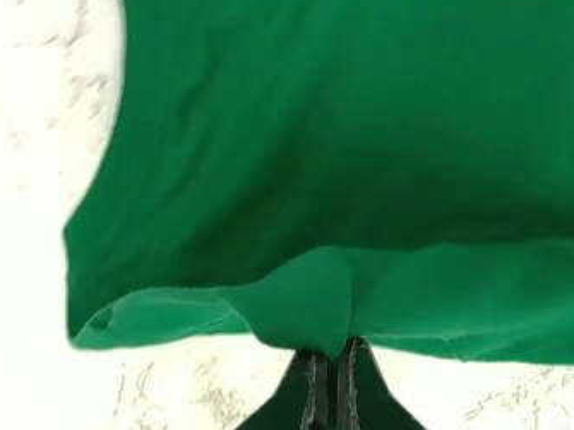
Q: Estimate the camera's range to the point at 172,254. Use cm. Answer in a sentence.
A: I'd say 32.6cm.
Q: Is the gap between the camera and the point at 427,38 smaller than 20cm? (Y/N)
A: N
Q: Say the depth of the point at 21,153. Use cm. Answer in a sentence.
A: It's about 32.7cm away.
Q: Give the depth of the point at 185,262 relative to the camera. Use cm. Answer in a sentence.
A: I'd say 32.6cm.
Q: Give the depth of the point at 33,364 relative to the camera. Use cm. Answer in a sentence.
A: It's roughly 34.9cm from the lens.
Q: Please give distance of the point at 21,153 from the point at 287,238. Use cm. Answer in a sentence.
A: I get 13.0cm.
Q: Judging from the image, how far is the point at 41,329 from the point at 172,254 (cm)? Tell me briefly.
A: Roughly 8.1cm in a straight line.
Q: Give an estimate of the distance between the point at 427,38 and the point at 33,364. Use cm. Tell me briefly.
A: Straight line: 25.2cm.
